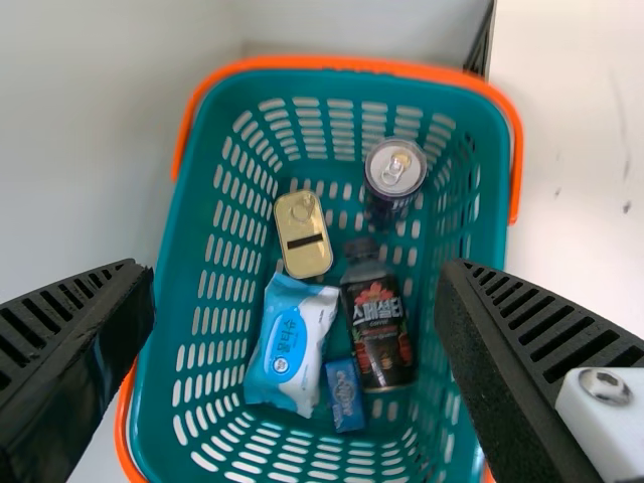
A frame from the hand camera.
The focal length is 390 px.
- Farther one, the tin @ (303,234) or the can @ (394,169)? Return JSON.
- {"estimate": "tin"}
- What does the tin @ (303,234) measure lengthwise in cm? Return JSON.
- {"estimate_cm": 10.3}
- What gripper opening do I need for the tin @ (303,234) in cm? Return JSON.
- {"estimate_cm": 5.5}
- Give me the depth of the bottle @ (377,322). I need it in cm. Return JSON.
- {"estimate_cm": 41.0}
